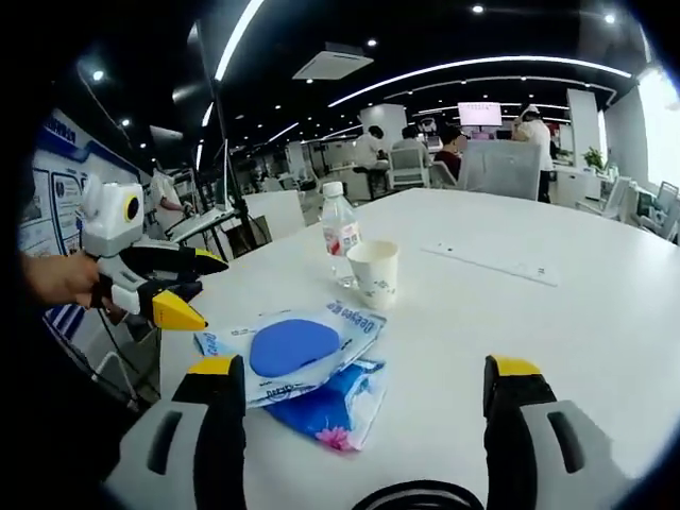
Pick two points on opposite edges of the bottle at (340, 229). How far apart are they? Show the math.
Physical size ≈ 18.0 cm
Edge pixels: (331, 182), (352, 285)
Size in the image = √((352 - 331)² + (285 - 182)²) = 105 px
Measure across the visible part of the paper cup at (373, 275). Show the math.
Physical size ≈ 5.8 cm
Edge pixels: (355, 275), (396, 275)
Size in the image = 396 - 355 = 41 px
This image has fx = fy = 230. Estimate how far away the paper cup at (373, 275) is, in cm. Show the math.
Depth = focal length · physical size / size in the image = 230 · 5.8 / 41 = 32.5 cm
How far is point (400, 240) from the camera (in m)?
0.541
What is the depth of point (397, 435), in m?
0.158
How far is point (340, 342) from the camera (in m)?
0.255
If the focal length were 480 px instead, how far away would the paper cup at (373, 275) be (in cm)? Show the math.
Depth = focal length · physical size / size in the image = 480 · 5.8 / 41 = 67.9 cm
